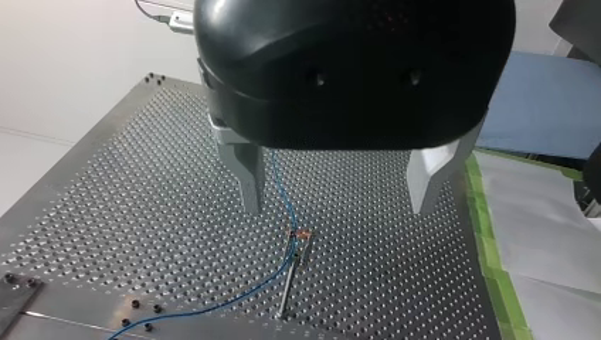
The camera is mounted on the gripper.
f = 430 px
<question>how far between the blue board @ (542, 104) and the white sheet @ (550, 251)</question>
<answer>586 millimeters</answer>
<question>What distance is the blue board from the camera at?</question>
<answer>1252 millimeters</answer>
